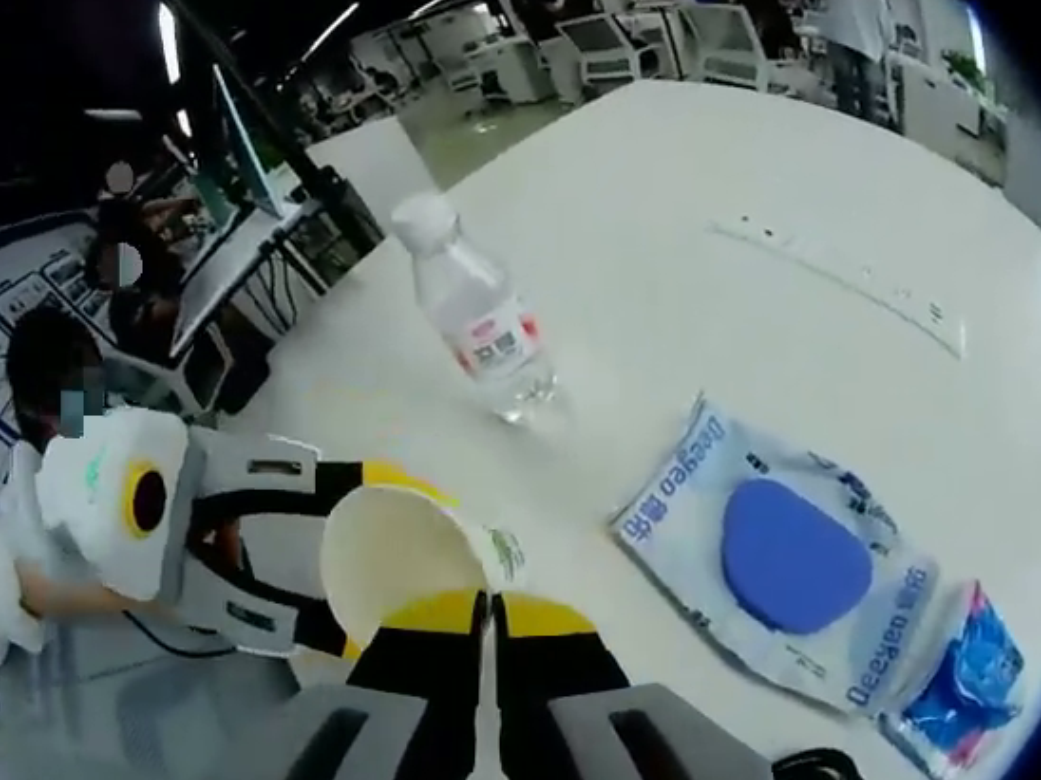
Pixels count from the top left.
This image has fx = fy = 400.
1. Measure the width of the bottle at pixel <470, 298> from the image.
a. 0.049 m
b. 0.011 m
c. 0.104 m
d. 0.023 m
a
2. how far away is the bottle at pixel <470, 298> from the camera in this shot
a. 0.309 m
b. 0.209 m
b
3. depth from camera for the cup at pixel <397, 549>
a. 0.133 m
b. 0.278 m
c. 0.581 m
a
